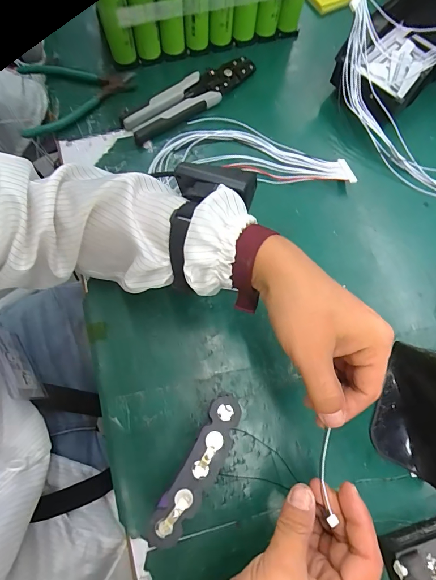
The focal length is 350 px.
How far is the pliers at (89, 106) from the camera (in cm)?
44.8
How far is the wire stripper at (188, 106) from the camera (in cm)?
46.4
